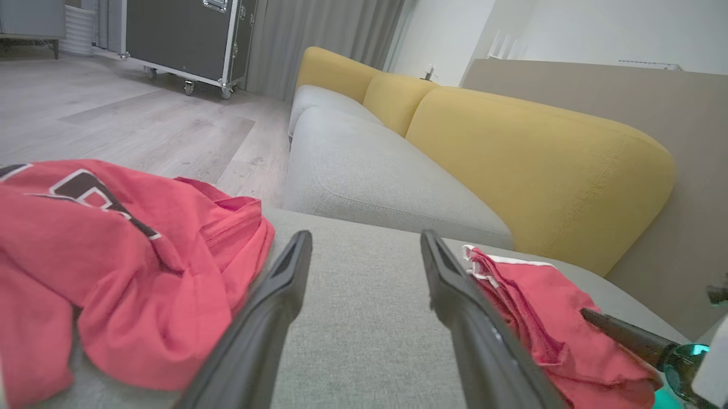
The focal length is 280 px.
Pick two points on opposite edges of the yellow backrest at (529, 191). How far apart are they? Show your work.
Actual span ≈ 42.8 cm
Edge pixels: (514, 245), (555, 107)
Span in the image = √((555 - 514)² + (245 - 107)²) = 144 px
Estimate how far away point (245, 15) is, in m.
2.258
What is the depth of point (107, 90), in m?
1.614
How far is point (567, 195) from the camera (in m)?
0.671
